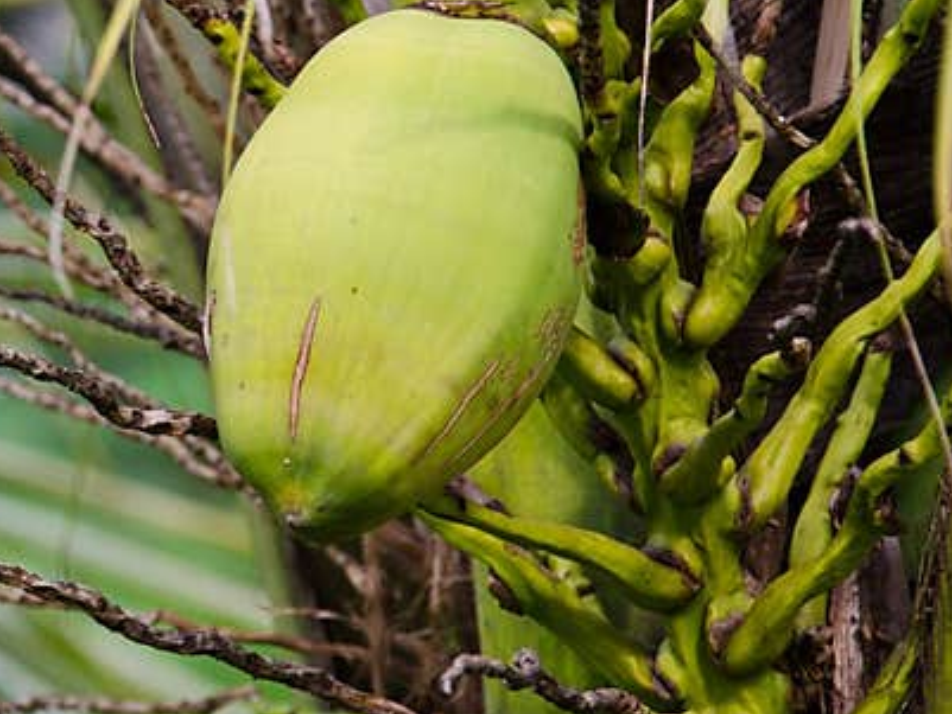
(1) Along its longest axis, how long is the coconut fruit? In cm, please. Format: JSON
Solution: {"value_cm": 22}
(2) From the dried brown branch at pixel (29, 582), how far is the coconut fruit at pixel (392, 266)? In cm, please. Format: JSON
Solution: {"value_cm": 21}
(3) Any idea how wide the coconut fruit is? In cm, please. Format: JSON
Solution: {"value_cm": 15}
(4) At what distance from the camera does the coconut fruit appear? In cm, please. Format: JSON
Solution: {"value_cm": 125}
